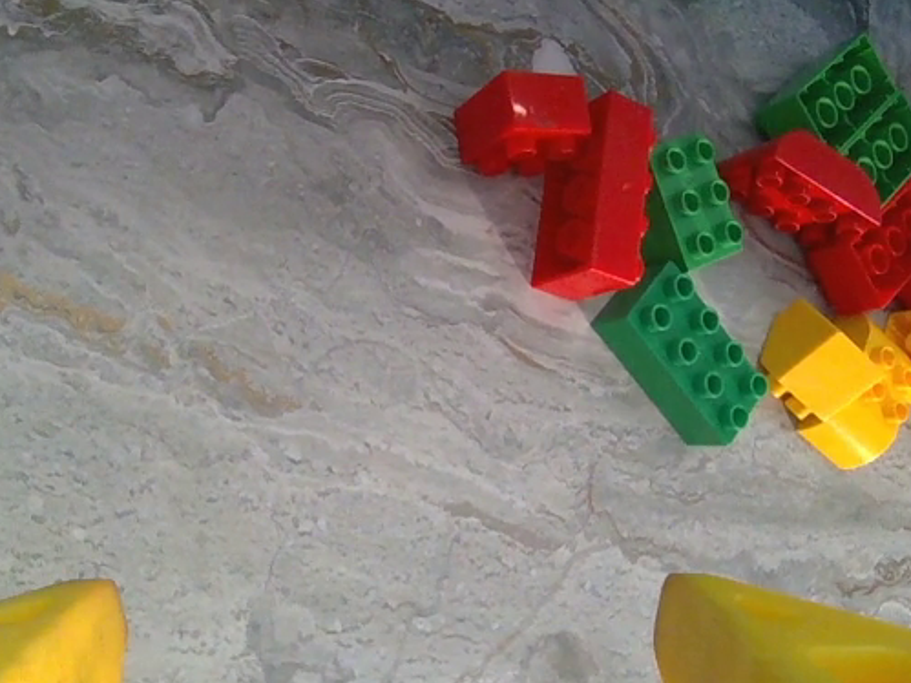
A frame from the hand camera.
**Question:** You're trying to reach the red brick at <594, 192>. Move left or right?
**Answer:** Right

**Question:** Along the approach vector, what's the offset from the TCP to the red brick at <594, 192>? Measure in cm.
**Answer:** 16.2 centimeters

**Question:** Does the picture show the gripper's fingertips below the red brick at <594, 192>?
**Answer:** Yes

